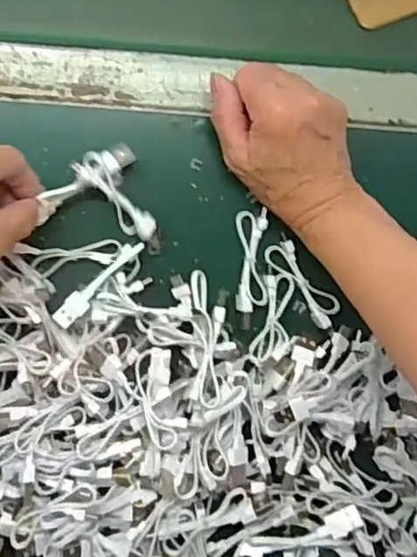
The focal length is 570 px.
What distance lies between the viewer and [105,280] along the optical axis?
1.231 ft

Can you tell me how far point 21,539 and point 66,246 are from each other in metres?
0.179

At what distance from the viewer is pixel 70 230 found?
0.387 m

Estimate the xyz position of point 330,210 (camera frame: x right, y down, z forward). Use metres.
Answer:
(0.075, -0.045, 0.363)

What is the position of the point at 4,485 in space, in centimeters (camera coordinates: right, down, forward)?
(-12.4, 12.1, 36.2)

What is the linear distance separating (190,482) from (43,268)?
0.543ft

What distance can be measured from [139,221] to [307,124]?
0.415 ft

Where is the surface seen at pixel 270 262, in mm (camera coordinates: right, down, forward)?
(42, -14, 403)

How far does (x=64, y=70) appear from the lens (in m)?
0.386

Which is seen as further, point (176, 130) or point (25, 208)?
point (176, 130)

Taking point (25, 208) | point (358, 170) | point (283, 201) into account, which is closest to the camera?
point (25, 208)

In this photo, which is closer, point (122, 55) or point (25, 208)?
point (25, 208)

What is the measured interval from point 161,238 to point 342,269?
0.123 m

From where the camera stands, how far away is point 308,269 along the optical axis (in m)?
0.406

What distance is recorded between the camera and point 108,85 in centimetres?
39.0

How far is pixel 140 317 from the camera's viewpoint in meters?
0.372

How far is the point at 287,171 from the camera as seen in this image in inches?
14.43

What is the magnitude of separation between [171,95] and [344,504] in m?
0.296

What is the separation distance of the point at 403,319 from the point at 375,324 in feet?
0.064

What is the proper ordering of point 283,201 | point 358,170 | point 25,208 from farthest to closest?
1. point 358,170
2. point 283,201
3. point 25,208

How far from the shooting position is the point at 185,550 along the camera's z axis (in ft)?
1.303

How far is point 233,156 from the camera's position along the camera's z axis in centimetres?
37.2

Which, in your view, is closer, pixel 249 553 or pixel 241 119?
pixel 241 119
